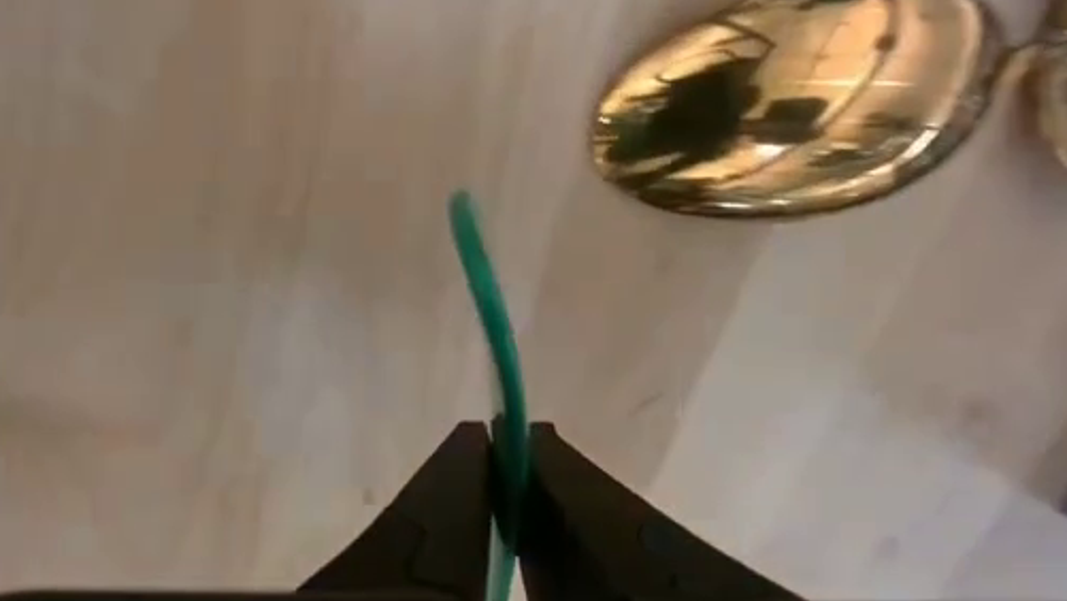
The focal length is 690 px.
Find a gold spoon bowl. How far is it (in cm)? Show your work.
Position in the image: (797, 88)
Edges: (592, 157), (997, 46)
Size in pixels = sqrt((997 - 592)^2 + (157 - 46)^2) = 420 px
Real size: about 7.9 cm
Depth = focal length * real size / size in pixels = 690 * 7.9 / 420 = 13.0 cm
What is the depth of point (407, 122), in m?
0.11
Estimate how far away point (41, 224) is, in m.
0.11
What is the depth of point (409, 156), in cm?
11.7
